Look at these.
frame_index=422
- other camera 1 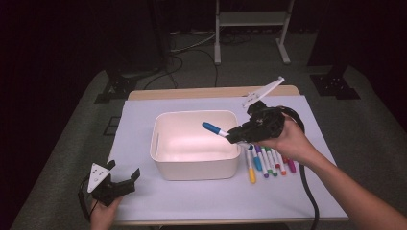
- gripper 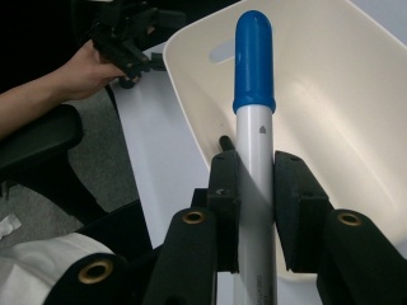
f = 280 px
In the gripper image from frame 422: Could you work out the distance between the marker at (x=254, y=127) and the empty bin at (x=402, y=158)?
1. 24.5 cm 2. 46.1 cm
1
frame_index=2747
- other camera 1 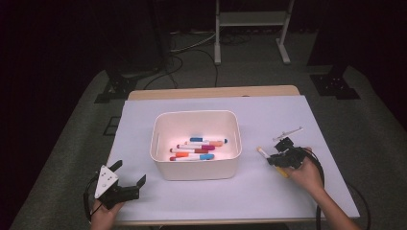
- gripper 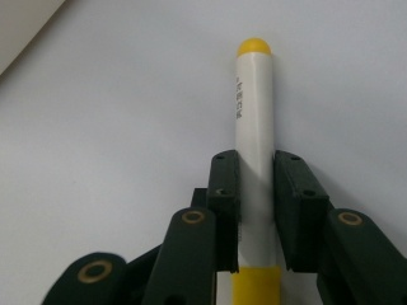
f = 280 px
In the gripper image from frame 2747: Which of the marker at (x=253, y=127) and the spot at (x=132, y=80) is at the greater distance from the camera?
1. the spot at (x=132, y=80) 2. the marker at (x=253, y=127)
1
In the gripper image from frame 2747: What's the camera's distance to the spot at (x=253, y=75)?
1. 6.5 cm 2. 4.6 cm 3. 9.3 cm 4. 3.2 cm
3
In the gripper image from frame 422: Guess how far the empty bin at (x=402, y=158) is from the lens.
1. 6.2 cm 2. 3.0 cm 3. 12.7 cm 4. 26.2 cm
4
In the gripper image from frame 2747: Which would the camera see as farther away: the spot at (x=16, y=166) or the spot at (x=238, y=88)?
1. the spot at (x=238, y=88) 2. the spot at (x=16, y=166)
2
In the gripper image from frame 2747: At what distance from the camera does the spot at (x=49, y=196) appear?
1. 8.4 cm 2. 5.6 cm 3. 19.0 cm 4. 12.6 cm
4
